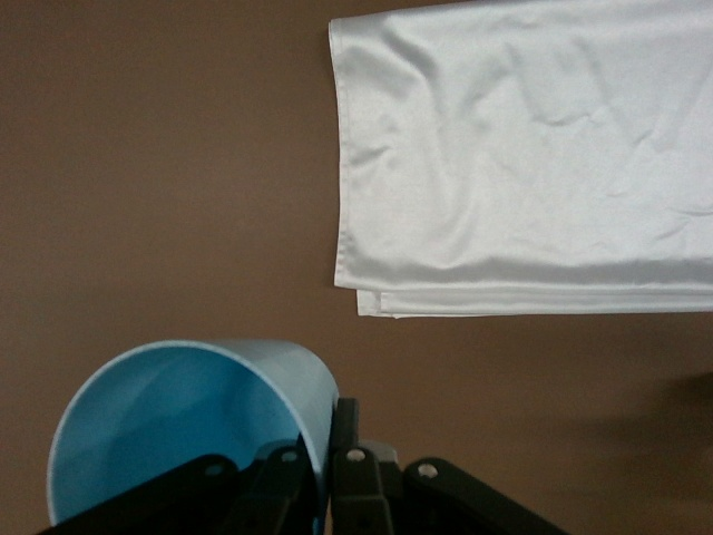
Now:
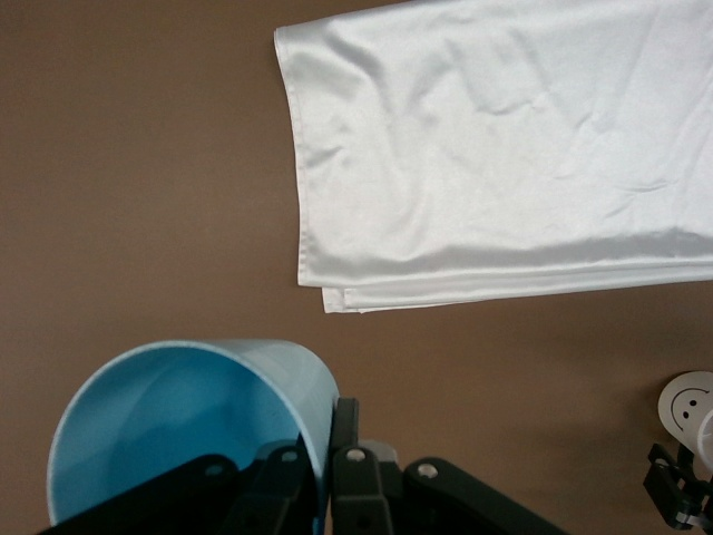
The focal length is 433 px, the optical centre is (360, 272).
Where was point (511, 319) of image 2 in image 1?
[550, 335]
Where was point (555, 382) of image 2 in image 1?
[589, 403]
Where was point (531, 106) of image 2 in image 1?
[589, 119]
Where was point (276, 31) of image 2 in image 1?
[331, 23]
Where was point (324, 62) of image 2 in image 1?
[378, 59]
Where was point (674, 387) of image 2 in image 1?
out of view
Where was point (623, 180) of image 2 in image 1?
[678, 202]
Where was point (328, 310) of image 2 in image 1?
[361, 313]
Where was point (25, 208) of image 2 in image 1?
[56, 187]
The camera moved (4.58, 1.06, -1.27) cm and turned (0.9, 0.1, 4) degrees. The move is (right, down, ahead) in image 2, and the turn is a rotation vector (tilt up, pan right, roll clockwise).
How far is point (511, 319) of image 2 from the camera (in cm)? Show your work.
Match in image 1: (550, 335)
Lens distortion: small
With the camera's turn undone = (550, 335) rotated by (-0.9, -0.1, -4) degrees = (554, 328)
Parallax in x = 554 - 511 = 43 px
Pixels from centre = 554 - 360 = 194 px
Depth = (focal length · move right - pixels from centre · move ahead) / parallax = (433 · 4.58 - 194 · (-1.27)) / 43 = (1983.14 - (-246.38)) / 43 = 2229.52 / 43 = 51.8 cm
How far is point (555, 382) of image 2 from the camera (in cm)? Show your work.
Match in image 1: (589, 403)
Lens distortion: small
With the camera's turn undone = (589, 403) rotated by (-0.9, -0.1, -4) degrees = (598, 394)
Parallax in x = 598 - 555 = 43 px
Pixels from centre = 598 - 360 = 238 px
Depth = (focal length · move right - pixels from centre · move ahead) / parallax = (433 · 4.58 - 238 · (-1.27)) / 43 = (1983.14 - (-302.26)) / 43 = 2285.4 / 43 = 53.1 cm
